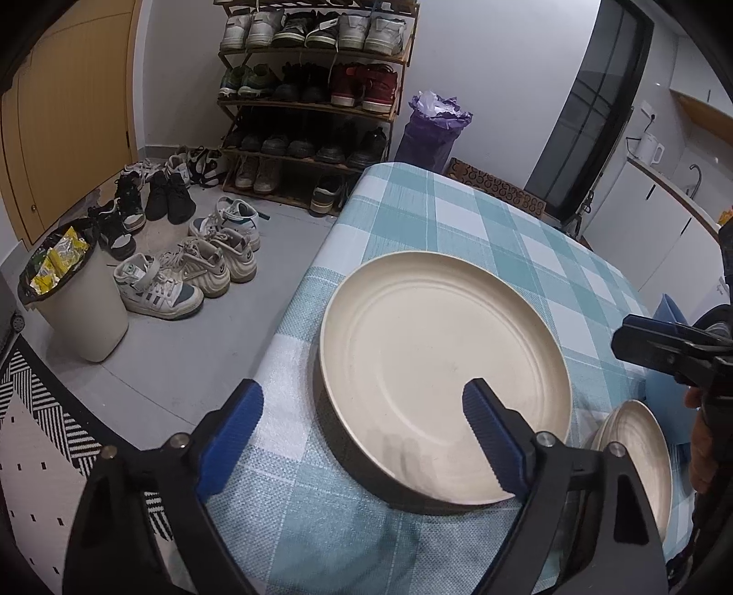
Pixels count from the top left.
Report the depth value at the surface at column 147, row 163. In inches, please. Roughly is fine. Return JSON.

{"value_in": 40}

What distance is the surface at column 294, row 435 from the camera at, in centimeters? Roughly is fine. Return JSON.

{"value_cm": 14}

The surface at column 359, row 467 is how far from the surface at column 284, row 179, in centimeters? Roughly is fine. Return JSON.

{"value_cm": 123}

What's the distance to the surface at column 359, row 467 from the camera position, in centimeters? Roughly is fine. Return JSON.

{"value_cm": 14}

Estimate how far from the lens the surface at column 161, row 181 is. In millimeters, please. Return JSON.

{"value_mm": 858}

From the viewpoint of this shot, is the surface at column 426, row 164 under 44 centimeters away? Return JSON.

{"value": false}

